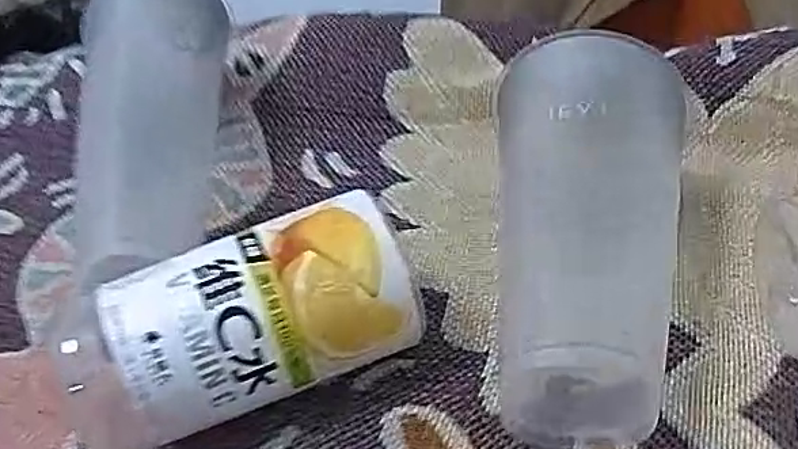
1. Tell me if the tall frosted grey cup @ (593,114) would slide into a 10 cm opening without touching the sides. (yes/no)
yes
